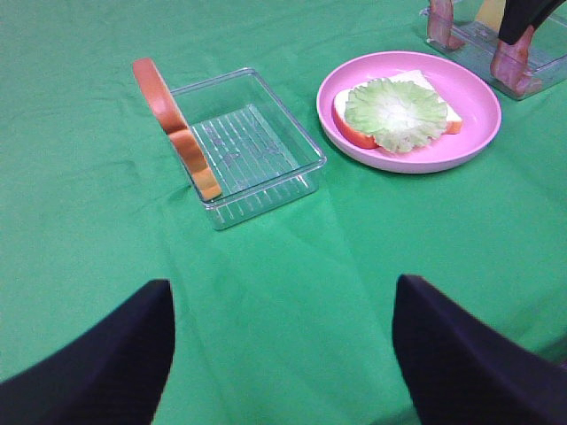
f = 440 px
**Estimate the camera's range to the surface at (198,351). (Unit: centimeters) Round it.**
36 cm.

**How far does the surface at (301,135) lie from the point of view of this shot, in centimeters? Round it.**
47 cm.

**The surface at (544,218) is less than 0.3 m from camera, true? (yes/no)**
No.

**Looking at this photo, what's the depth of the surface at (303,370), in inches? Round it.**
14 in.

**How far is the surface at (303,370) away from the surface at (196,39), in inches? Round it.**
21 in.

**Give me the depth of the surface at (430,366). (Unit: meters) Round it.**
0.10 m.

